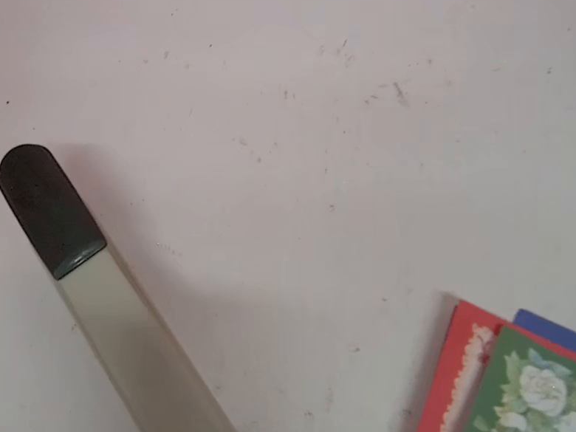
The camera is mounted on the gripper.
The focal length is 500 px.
Tell me whether the point at <108, 424> is closer to the camera than the point at <68, 113>. (Y/N)
Answer: Y
Tell me whether the point at <510, 32> is closer to the camera than the point at <98, 408>. (Y/N)
Answer: N
The point at <205, 326>: less than 300 mm from camera? (Y/N)
Answer: Y
From the camera, how far is the point at <370, 355>? In millimetres, please.
Answer: 222 mm
In this photo, does the point at <383, 371> lie less than 100 mm from the point the shot was taken from? (Y/N)
Answer: N
